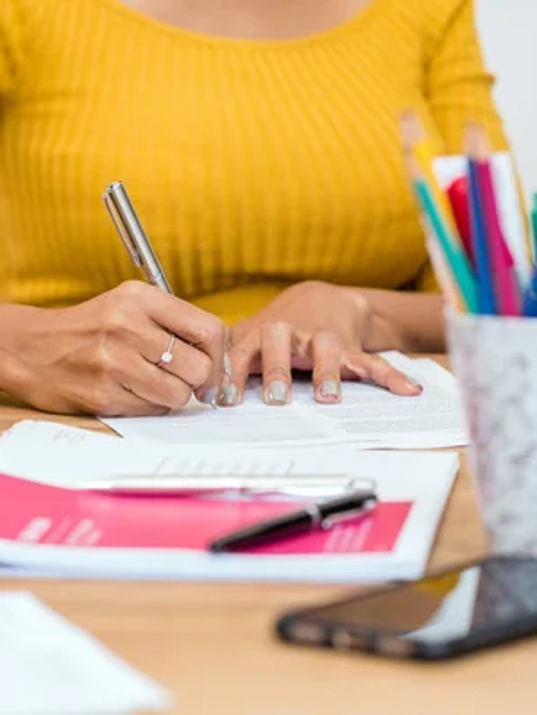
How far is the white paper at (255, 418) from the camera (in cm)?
146.0
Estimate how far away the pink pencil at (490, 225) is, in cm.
111.2
